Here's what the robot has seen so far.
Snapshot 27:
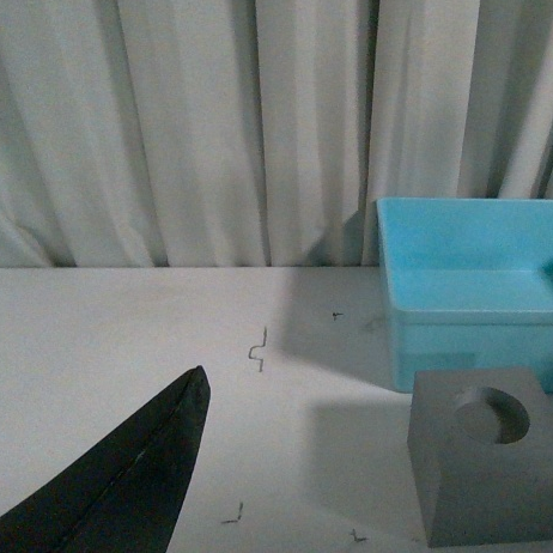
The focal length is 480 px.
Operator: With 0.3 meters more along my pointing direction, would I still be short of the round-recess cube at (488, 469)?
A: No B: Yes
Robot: A
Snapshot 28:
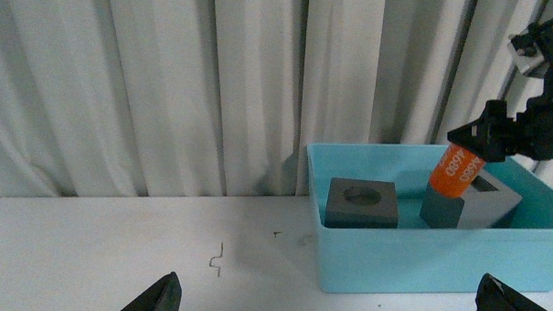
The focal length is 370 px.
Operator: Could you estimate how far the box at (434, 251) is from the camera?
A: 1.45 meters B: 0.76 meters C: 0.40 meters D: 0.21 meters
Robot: C
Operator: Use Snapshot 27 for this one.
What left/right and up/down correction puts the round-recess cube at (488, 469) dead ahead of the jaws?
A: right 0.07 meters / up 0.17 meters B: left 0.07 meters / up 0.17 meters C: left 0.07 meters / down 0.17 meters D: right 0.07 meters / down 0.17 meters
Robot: D
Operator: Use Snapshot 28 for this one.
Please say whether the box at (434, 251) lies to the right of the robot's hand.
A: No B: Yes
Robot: B
